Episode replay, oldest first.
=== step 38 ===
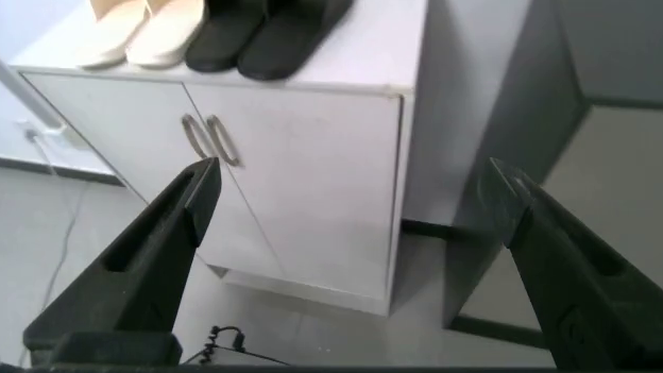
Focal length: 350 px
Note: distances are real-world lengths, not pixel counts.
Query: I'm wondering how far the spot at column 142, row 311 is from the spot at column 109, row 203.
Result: 1.364 meters
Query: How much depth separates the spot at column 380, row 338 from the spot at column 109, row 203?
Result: 0.212 meters
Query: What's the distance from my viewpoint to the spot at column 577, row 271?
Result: 0.076 meters
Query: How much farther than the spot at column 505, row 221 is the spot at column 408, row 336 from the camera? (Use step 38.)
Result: 0.888 meters
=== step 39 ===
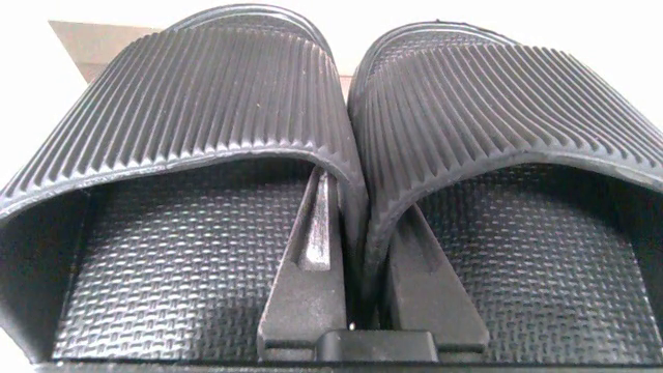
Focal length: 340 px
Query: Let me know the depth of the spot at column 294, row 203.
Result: 0.116 meters
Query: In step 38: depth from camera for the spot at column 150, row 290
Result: 0.074 meters
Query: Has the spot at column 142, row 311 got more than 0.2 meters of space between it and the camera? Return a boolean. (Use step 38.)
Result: false
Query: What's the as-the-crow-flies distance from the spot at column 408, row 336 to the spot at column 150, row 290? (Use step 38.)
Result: 1.042 meters
